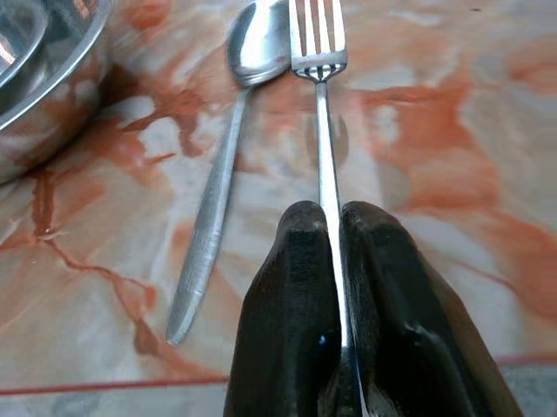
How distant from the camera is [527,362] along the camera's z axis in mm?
99

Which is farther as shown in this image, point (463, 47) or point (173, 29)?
point (173, 29)

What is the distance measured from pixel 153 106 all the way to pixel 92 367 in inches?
5.14

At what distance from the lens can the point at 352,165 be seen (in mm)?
144

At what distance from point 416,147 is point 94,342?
0.472 feet

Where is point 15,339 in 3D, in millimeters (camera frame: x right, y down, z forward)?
(-101, 52, 135)

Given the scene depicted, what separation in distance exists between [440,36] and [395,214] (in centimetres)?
10.5

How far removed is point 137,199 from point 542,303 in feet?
0.512

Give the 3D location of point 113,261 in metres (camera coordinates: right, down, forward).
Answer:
(-0.068, 0.024, 0.145)

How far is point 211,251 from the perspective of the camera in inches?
5.43

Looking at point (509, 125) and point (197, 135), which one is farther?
point (197, 135)

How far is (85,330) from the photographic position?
0.131 meters

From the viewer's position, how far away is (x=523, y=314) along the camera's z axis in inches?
4.13

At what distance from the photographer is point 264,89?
0.588 feet

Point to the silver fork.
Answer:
(319, 105)

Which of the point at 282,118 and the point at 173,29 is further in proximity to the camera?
the point at 173,29

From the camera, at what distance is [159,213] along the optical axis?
15.3 cm

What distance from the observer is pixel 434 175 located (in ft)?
0.441
